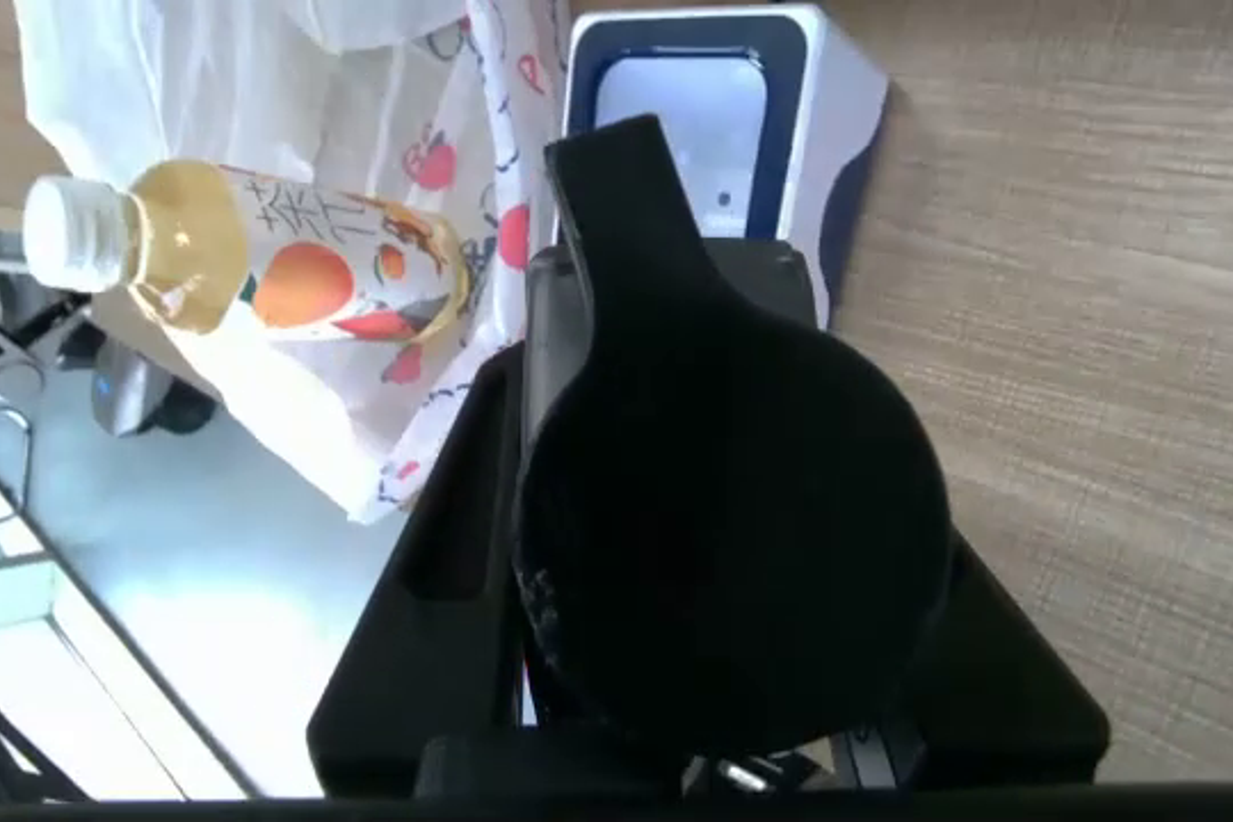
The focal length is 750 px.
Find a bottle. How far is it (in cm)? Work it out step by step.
Location: (334, 266)
Opposite edges: (26, 214), (463, 297)
Span in pixels = sqrt((463 - 26)^2 + (297 - 214)^2) = 445 px
True span: about 17.8 cm
Distance from the camera = focal length * true span / span in pixels = 750 * 17.8 / 445 = 30.0 cm
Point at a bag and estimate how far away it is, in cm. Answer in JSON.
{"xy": [256, 87], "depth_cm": 41.4}
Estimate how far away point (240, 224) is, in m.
0.29
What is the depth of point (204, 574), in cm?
186.2
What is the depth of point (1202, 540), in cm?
20.2
